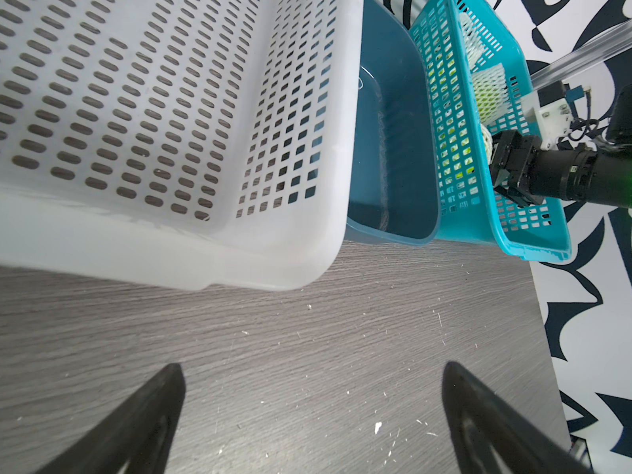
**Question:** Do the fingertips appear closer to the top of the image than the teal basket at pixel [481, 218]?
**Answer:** No.

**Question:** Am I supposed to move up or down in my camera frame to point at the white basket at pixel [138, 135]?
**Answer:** Needs to go up.

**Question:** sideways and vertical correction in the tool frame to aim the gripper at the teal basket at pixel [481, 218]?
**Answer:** Shift 172 mm right and 22 mm down.

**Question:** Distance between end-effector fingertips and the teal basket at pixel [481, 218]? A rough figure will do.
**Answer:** 247 mm away.

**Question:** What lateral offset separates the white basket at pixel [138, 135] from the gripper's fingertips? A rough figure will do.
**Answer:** I'd say 116 mm left.

